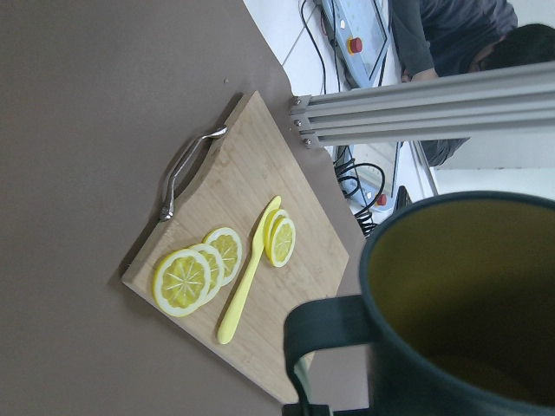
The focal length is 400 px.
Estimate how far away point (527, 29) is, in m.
1.057
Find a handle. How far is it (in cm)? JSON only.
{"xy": [228, 327], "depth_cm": 39.9}
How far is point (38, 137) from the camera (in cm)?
27.0
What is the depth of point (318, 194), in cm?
57.8
